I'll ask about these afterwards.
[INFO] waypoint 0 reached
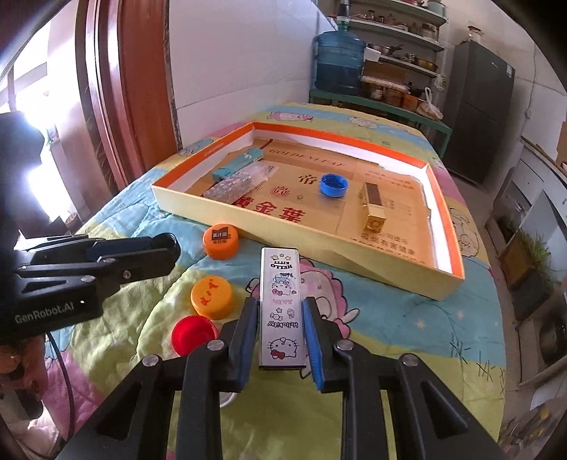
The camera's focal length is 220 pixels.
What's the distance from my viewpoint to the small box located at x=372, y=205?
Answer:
Around 0.195 m.
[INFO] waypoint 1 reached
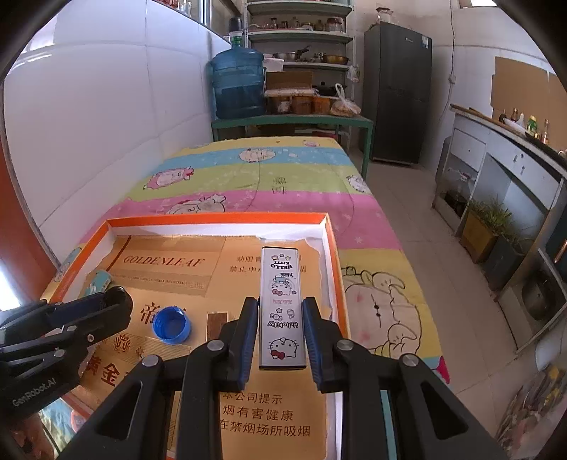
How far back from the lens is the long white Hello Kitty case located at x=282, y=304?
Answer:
Around 0.121 m.
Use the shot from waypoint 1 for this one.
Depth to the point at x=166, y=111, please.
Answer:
Around 0.517 m.
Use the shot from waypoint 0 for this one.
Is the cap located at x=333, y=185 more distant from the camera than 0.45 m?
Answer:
No.
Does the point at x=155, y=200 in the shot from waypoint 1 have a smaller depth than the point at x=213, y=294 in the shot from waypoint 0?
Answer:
No.
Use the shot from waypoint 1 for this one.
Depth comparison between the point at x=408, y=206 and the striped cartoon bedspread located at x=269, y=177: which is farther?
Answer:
The point at x=408, y=206.
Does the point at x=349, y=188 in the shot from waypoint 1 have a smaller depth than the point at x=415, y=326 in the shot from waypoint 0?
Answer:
No.
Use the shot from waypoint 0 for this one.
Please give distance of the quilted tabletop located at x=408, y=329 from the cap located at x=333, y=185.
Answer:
Around 0.173 m.
